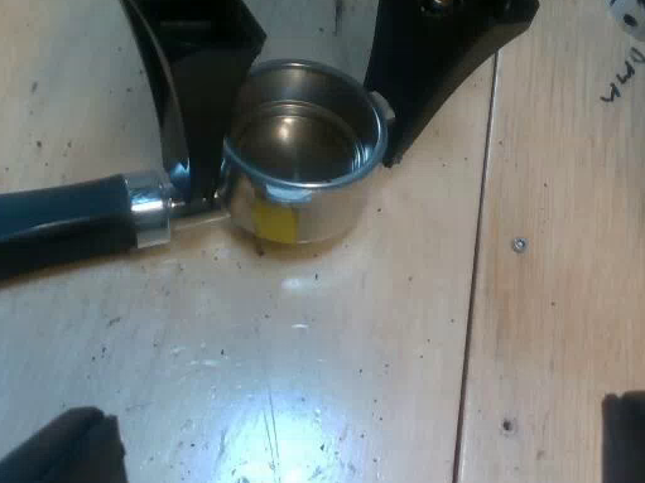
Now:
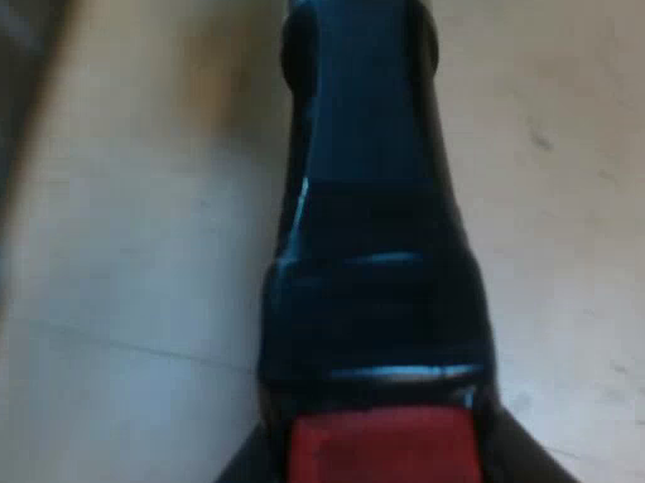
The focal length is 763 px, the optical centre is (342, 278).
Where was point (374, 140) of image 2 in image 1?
moved
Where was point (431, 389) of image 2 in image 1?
moved
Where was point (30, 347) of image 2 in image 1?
out of view
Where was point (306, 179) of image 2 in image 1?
moved
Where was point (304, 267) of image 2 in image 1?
moved
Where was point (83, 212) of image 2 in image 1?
out of view
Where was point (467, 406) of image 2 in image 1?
on the gripper
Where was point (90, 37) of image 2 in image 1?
out of view
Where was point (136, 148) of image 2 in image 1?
out of view
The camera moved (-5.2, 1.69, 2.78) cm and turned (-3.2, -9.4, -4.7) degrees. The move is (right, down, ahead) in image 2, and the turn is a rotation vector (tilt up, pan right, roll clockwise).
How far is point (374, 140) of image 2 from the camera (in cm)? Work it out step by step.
In image 1: it moved, so can't triangulate
Estimated depth ~ 10.4 cm
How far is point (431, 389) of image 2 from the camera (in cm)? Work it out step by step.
In image 1: it moved, so can't triangulate
Estimated depth ~ 8.4 cm
